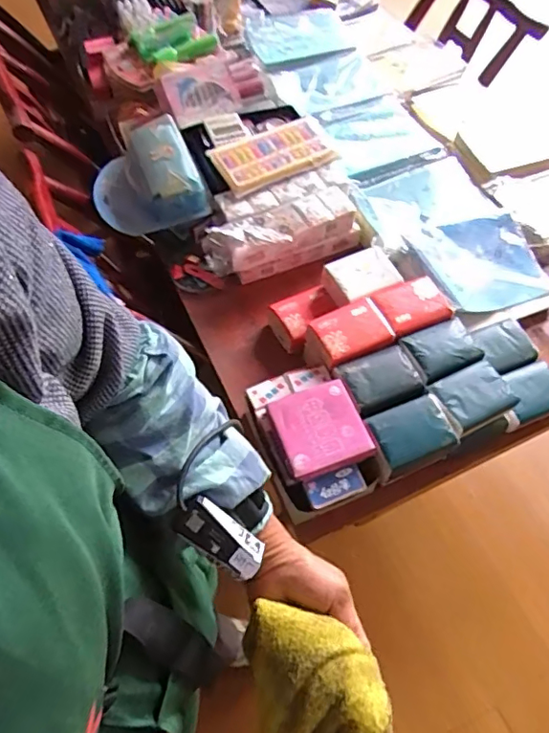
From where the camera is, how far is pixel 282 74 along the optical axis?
122.3 cm

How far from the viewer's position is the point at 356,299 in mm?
902

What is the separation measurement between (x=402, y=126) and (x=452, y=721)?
4.307 feet

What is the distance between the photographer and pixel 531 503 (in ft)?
4.214

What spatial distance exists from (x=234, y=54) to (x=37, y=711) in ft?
4.385

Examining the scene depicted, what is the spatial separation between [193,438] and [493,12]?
1391mm

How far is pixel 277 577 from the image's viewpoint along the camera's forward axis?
451 millimetres

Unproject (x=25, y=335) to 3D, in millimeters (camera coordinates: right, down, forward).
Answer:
(-104, -13, 225)

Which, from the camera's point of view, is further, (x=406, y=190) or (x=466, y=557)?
(x=466, y=557)

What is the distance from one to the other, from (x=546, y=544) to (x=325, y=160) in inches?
39.52

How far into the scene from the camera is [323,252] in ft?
3.446

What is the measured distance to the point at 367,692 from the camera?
408 mm

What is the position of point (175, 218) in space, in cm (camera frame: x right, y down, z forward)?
(-18.6, -27.8, 101.0)

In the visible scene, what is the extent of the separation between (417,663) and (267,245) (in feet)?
3.326

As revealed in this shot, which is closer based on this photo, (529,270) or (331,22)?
(529,270)

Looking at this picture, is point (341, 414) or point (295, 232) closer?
point (341, 414)

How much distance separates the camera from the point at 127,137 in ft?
3.511

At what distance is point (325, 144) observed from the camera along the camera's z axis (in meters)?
1.076

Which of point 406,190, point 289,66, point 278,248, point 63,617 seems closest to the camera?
point 63,617

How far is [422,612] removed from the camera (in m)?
1.301

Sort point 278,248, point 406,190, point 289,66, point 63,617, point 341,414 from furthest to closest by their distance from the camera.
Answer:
1. point 289,66
2. point 406,190
3. point 278,248
4. point 341,414
5. point 63,617

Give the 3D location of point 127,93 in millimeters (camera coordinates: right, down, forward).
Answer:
(-307, -571, 1125)

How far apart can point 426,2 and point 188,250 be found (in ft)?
4.285
